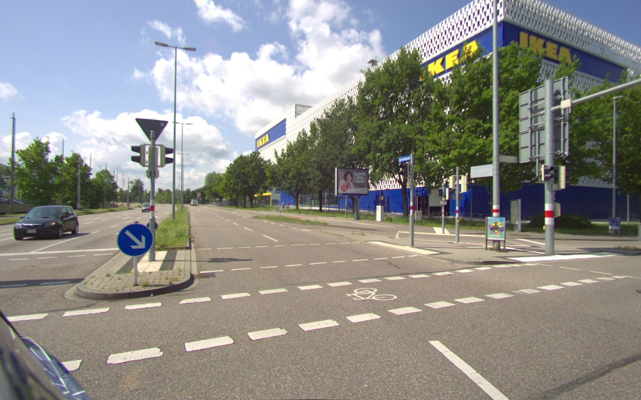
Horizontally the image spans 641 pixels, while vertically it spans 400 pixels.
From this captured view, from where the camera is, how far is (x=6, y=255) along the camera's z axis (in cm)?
1285

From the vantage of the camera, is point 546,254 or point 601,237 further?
point 601,237

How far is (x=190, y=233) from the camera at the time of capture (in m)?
22.1

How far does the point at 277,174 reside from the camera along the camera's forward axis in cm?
6070

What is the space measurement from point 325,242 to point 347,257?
5008 millimetres

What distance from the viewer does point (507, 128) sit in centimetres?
2450

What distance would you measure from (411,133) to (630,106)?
16426 mm

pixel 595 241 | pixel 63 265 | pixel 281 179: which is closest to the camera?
pixel 63 265

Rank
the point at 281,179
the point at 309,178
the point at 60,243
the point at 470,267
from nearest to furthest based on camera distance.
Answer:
the point at 470,267, the point at 60,243, the point at 309,178, the point at 281,179

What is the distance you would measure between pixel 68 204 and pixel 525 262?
72246 mm

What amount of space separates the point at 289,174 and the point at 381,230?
3337cm

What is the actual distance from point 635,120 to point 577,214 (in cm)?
2746

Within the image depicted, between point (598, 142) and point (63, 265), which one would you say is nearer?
point (63, 265)

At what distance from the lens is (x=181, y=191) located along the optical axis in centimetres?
4553

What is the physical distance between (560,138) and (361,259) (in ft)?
27.7

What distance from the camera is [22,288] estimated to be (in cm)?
747

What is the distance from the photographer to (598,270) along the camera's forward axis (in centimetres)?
986

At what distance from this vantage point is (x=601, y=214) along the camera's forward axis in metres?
50.4

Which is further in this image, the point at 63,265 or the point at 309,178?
the point at 309,178

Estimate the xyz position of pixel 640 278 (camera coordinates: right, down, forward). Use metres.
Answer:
(8.26, 1.96, 8.47)

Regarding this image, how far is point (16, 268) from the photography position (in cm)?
997

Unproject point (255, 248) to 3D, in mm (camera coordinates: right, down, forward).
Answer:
(-2582, 2067, 14315)

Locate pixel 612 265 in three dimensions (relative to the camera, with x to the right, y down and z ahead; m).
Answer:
(9.79, 2.13, 10.99)
